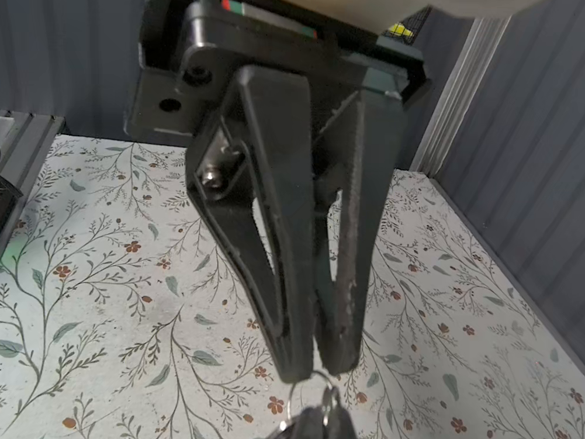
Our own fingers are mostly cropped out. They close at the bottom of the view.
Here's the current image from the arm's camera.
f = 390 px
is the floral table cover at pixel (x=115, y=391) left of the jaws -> Yep
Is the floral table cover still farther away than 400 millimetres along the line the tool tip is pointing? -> Nope
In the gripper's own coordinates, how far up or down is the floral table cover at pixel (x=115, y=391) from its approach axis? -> Down 214 millimetres
